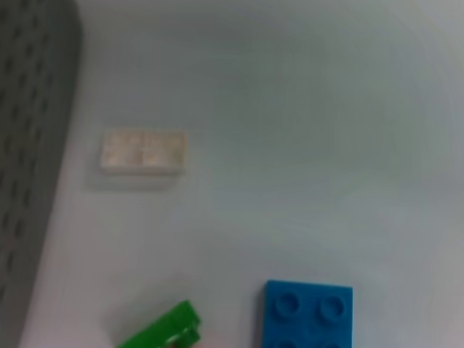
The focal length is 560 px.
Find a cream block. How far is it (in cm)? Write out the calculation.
Pixel: (144, 152)
Opposite edges: (99, 152), (185, 152)
Apparent span = 185 - 99 = 86 px
Actual span ≈ 3.2 cm
Depth = focal length × actual span / apparent span = 560 × 3.2 / 86 = 20.8 cm
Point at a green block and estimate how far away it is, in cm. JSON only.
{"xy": [156, 341], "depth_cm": 18.9}
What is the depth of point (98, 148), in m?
0.224
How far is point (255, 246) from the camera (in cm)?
21.4
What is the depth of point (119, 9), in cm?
24.5
